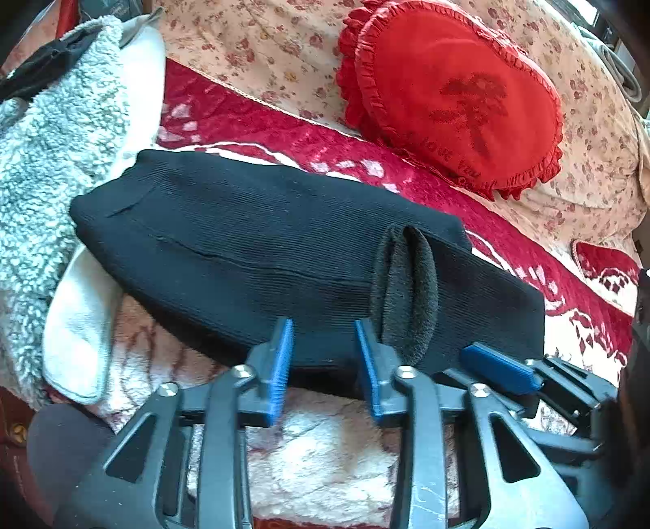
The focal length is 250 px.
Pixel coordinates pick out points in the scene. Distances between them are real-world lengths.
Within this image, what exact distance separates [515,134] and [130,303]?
50.4 centimetres

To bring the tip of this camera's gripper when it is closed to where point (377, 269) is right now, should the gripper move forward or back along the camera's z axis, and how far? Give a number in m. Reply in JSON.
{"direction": "forward", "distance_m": 0.028}

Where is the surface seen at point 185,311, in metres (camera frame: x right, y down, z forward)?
(-0.073, 0.024, 0.119)

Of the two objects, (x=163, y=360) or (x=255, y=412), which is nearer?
(x=255, y=412)

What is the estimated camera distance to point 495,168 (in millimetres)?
309

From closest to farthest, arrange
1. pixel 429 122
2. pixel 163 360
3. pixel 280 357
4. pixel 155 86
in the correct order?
pixel 280 357 → pixel 163 360 → pixel 155 86 → pixel 429 122

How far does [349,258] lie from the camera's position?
0.158m

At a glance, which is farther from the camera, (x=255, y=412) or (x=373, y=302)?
(x=373, y=302)

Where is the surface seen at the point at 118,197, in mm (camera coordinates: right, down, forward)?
(-154, -53, 137)

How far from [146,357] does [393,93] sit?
0.396m

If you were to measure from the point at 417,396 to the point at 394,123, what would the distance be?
1.164ft

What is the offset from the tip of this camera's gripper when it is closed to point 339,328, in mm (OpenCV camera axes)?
(10, 1, 13)

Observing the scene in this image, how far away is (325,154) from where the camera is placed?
0.831 ft

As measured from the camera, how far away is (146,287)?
0.387 ft

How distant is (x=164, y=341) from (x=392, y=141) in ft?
1.237

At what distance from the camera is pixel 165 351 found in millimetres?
134

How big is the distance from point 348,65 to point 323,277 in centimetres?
35.5

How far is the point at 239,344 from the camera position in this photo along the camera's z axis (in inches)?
4.73

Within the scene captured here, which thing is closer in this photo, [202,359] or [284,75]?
[202,359]

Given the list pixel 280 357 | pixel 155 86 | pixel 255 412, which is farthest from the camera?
pixel 155 86

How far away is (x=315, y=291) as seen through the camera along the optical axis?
0.481ft

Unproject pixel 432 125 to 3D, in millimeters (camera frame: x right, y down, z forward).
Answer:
(157, -201, 288)

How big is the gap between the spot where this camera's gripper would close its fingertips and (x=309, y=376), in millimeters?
28

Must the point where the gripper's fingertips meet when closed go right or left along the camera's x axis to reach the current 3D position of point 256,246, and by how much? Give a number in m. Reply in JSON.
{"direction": "left", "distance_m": 0.041}

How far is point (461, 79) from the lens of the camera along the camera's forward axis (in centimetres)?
22.8

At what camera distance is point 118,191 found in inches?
5.52

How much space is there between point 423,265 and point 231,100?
12.73 inches
